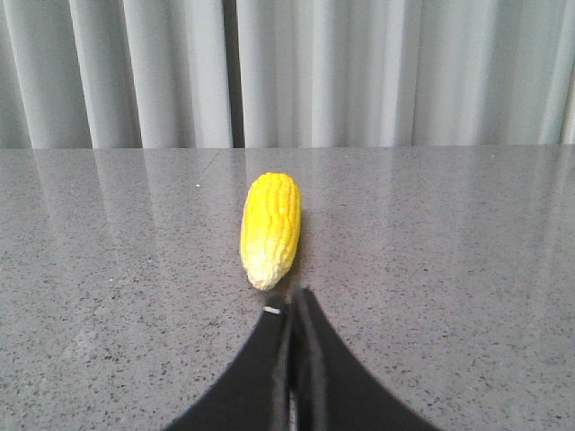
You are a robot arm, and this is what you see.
tool tip to the corn at (269, 226):
0.216 metres
